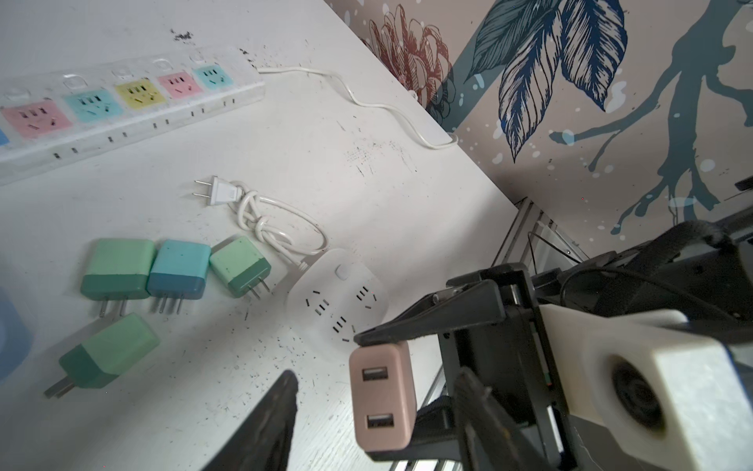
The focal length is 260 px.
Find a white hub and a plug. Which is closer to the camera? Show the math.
White hub: at (338, 297), depth ≈ 28.9 cm
Plug: at (383, 396), depth ≈ 12.0 cm
Depths: 12.0 < 28.9
Closer to the camera: plug
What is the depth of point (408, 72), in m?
0.617
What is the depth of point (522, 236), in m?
0.526
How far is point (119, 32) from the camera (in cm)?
34.7
